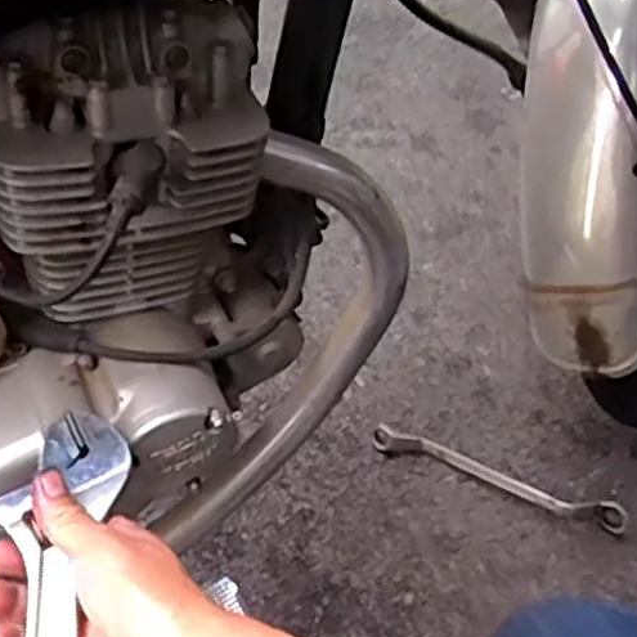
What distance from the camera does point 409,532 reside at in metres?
0.945

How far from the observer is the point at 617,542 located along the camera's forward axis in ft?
2.980

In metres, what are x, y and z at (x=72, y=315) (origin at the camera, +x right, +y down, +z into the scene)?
(-0.155, -0.002, 0.549)

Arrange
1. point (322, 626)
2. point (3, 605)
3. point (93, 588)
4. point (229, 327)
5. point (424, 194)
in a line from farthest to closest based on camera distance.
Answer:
point (424, 194), point (322, 626), point (229, 327), point (3, 605), point (93, 588)

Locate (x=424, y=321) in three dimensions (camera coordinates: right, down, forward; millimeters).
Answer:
(139, 3, 1112)

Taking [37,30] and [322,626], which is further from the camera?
[322,626]

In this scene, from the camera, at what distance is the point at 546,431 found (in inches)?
39.32

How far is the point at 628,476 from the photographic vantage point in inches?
37.03

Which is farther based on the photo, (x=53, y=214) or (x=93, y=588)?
(x=53, y=214)

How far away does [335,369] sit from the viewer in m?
0.640

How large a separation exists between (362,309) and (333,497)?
0.421 m

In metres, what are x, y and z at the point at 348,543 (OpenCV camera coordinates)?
(0.033, 0.248, 0.944)

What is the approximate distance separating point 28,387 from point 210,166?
17.8cm

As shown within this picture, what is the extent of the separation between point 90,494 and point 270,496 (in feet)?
1.721

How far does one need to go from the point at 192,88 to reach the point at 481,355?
66.7 centimetres

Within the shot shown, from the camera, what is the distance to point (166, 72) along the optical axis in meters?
0.475

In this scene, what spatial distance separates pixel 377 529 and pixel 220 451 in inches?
17.53

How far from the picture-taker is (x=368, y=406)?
104.6 centimetres

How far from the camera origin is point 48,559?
1.495ft

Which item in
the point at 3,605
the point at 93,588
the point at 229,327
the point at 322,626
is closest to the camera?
the point at 93,588

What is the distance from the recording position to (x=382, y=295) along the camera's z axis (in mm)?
609

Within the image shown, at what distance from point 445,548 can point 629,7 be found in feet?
1.914

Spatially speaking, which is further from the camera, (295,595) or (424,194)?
(424,194)
